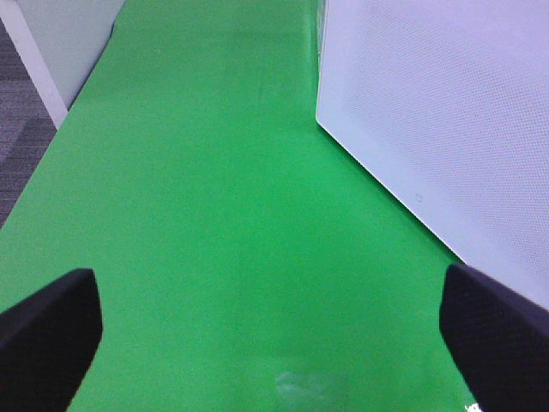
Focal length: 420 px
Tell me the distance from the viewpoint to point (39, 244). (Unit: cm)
Close to 44.0 cm.
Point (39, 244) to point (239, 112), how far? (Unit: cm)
Around 28.4 cm.
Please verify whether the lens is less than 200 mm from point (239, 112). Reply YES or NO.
NO.
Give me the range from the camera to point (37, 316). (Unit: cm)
The camera is 9.0 cm from point (37, 316).
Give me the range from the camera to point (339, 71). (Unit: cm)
Looks like 46.0 cm.
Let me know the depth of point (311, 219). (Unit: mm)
Close to 450 mm.
